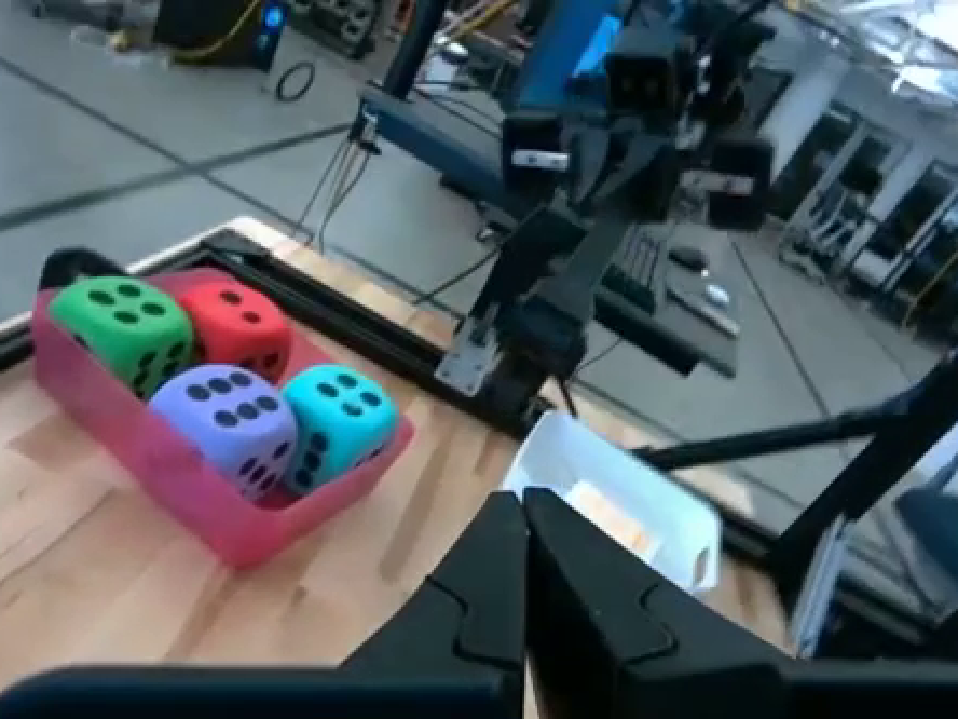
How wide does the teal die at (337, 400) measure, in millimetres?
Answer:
approx. 72 millimetres
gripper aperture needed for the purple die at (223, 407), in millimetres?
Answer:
approx. 98 millimetres
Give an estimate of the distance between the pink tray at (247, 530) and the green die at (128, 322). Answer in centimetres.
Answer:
approx. 18 centimetres
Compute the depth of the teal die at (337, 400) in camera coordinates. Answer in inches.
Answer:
approx. 21 inches
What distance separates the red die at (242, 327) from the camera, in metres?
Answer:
approx. 0.56 metres
